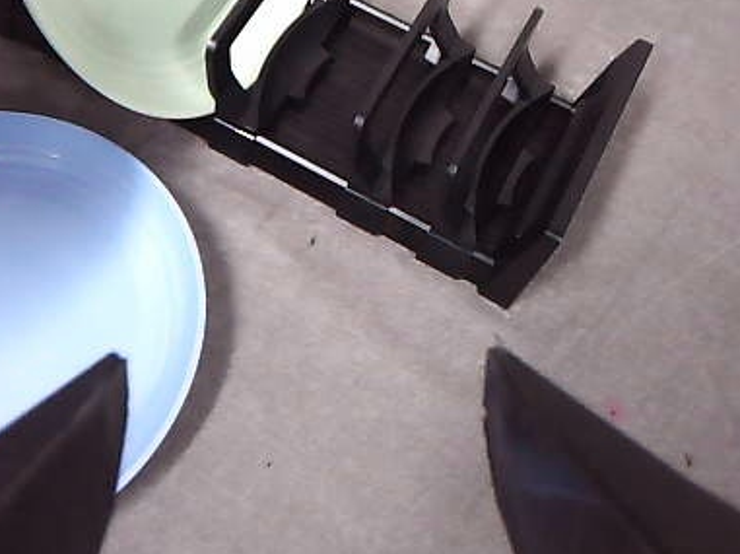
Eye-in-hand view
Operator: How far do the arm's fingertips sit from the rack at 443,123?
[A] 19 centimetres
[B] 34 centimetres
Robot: B
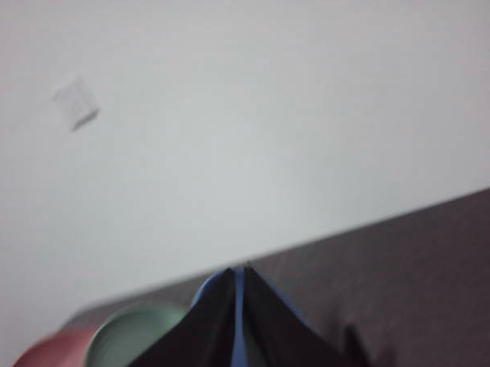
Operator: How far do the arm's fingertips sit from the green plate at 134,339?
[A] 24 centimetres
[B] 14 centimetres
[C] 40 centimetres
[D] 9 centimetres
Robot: C
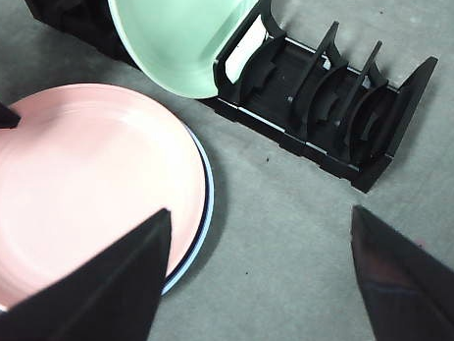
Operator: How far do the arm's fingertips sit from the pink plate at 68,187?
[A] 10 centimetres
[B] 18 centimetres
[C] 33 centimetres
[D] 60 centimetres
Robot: C
